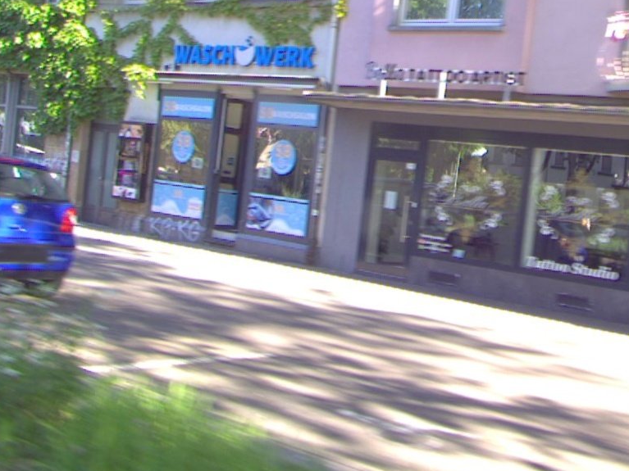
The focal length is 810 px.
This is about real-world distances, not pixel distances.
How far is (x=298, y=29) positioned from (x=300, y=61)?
0.61 meters

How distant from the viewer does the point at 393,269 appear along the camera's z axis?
1633 cm

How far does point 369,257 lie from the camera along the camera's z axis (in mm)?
15320

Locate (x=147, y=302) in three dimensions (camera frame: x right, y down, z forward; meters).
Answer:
(-1.90, 0.76, 10.08)

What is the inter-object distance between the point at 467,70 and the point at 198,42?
6961mm

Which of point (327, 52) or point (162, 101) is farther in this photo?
point (162, 101)

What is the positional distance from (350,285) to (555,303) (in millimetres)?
3394

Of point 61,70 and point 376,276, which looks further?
point 61,70

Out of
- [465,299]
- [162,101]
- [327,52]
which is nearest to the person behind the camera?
[465,299]

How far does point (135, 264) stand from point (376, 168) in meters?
4.38

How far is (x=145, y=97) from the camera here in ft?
62.5

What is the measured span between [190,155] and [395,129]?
5.41 metres

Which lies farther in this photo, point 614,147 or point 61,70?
point 61,70

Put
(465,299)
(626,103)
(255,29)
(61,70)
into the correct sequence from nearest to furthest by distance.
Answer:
(626,103) → (465,299) → (255,29) → (61,70)

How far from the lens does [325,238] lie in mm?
15599

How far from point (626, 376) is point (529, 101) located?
5.97 meters

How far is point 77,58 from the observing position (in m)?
20.6

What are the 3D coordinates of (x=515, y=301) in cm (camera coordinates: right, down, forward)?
(328, 104, 1293)

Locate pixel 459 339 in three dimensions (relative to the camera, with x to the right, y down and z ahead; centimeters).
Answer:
(170, 118, 937)

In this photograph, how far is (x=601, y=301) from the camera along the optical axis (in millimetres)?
11949

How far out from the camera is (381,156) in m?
14.8

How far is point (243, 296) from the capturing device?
11.3 meters

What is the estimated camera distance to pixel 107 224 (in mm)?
20327
